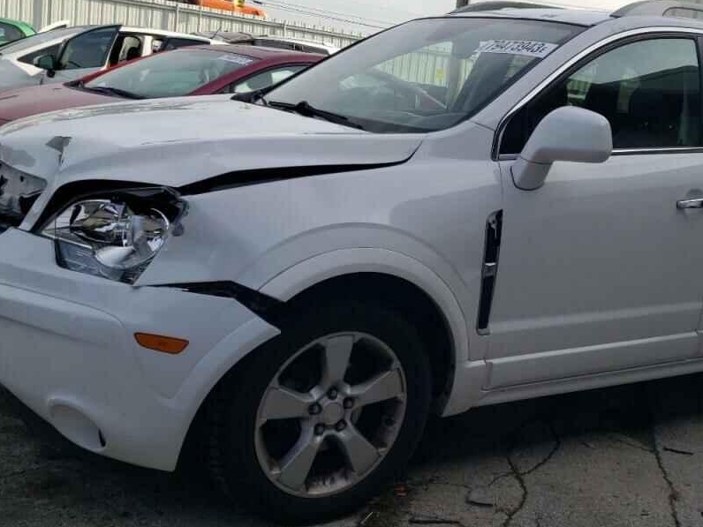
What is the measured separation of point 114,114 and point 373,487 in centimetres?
159

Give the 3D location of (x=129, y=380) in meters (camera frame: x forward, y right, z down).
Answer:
(2.79, -0.61, 0.32)

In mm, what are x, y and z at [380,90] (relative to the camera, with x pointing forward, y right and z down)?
(3864, 113, -676)

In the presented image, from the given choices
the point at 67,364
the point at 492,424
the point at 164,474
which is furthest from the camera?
the point at 492,424

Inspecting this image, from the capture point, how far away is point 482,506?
3.40m

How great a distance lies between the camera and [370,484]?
3.23 meters

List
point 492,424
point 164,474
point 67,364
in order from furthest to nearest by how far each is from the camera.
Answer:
point 492,424 > point 164,474 > point 67,364

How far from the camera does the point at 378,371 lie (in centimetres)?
316

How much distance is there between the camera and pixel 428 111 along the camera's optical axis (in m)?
3.55

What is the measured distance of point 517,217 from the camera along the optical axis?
10.9 ft

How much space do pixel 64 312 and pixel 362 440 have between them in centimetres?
99

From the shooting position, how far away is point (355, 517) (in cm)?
325

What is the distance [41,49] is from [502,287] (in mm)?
9245

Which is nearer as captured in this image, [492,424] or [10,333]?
[10,333]

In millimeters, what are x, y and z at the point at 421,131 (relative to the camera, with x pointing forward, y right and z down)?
(3382, 241, -454)

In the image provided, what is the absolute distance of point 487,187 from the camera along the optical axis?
129 inches

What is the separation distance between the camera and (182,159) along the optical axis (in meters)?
2.97

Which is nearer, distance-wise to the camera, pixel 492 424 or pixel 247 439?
pixel 247 439

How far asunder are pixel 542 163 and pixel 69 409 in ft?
5.46

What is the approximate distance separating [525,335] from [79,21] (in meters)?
24.0

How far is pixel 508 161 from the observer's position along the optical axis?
3.36 meters

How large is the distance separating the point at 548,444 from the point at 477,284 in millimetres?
1094
